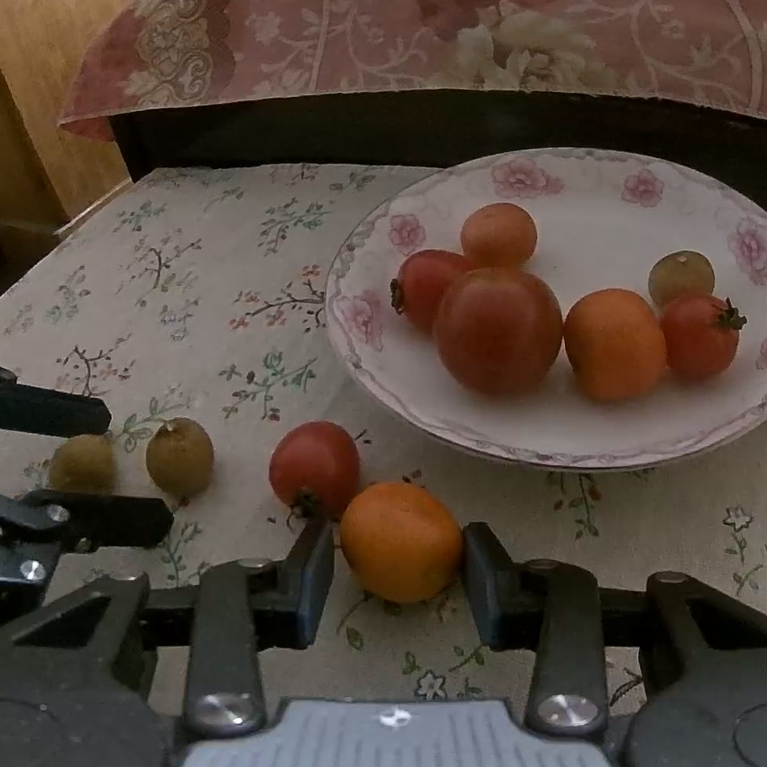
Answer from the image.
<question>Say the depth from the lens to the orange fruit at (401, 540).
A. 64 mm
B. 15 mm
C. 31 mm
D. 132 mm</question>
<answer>D.</answer>
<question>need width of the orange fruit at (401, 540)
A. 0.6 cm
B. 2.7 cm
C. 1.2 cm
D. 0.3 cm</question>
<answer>B.</answer>
